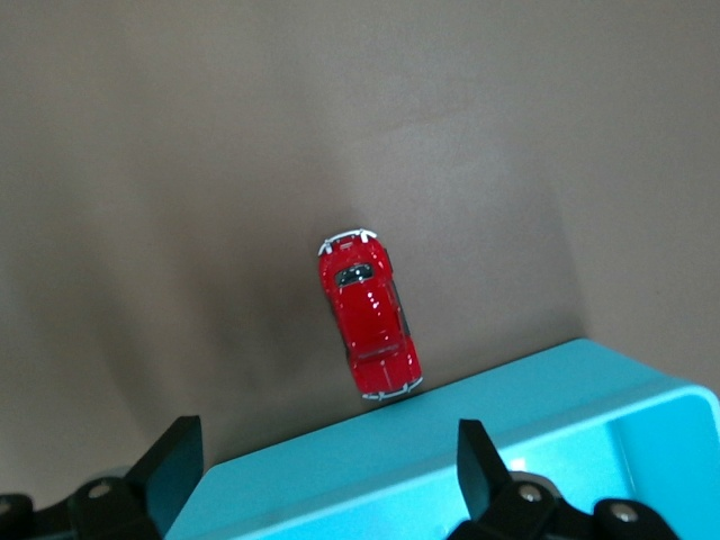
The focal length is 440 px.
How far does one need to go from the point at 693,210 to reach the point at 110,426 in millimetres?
436

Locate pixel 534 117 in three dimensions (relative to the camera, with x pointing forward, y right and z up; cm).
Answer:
(27.7, 11.0, 9.9)

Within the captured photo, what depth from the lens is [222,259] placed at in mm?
295

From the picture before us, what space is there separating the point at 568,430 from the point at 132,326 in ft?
0.920

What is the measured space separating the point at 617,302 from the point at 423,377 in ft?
0.472

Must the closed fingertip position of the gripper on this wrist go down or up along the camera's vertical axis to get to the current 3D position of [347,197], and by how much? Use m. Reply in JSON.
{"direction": "up", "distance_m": 0.109}

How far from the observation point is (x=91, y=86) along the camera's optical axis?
27.4 centimetres

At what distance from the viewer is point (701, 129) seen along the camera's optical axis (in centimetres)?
27.8

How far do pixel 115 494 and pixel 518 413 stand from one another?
0.199 m

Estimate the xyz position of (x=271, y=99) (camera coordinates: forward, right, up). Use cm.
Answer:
(27.6, -5.8, 11.0)

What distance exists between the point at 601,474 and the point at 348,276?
245 mm

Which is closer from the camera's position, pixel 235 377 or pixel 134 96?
pixel 134 96

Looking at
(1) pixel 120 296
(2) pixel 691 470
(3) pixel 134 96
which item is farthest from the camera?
(1) pixel 120 296

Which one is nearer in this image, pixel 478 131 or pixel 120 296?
pixel 478 131

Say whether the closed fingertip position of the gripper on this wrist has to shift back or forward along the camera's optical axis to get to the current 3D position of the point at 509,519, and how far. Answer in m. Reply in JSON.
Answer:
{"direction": "back", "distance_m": 0.069}

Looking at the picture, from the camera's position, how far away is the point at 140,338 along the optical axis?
30.5 cm

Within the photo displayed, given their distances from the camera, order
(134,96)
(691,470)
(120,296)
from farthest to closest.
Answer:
(120,296), (134,96), (691,470)

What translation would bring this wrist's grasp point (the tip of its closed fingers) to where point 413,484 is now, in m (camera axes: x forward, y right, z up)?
(0.050, 0.036, -0.045)

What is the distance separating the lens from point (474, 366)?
309 mm

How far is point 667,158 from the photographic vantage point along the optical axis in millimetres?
282

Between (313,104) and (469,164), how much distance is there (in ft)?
0.354

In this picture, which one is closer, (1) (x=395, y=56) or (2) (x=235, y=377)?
(1) (x=395, y=56)

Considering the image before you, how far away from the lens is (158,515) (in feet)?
0.382

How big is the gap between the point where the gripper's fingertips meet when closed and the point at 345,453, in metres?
0.114

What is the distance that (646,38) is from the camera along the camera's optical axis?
10.57 inches

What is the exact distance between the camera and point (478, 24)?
0.877 feet

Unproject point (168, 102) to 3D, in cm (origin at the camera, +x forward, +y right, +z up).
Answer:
(27.6, -12.4, 10.8)
